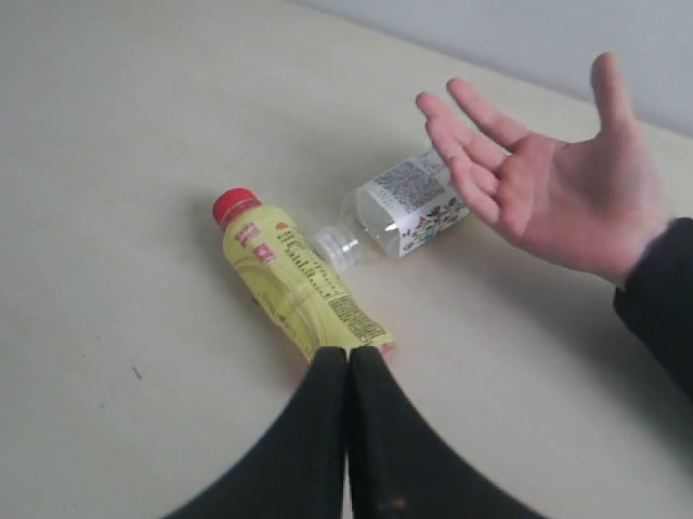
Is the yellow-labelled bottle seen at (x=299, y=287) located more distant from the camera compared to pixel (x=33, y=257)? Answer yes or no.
no
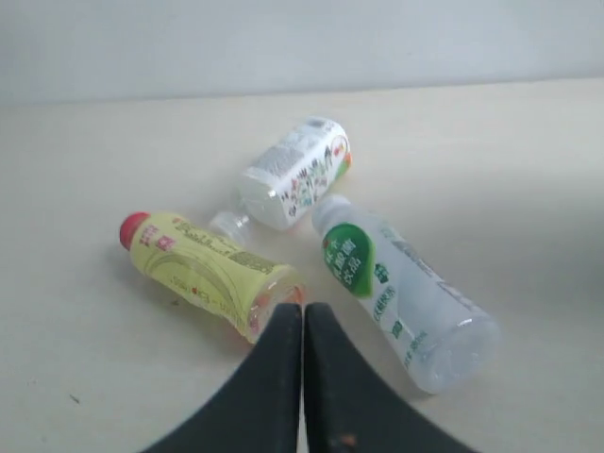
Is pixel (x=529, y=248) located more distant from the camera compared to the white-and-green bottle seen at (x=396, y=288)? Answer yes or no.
yes
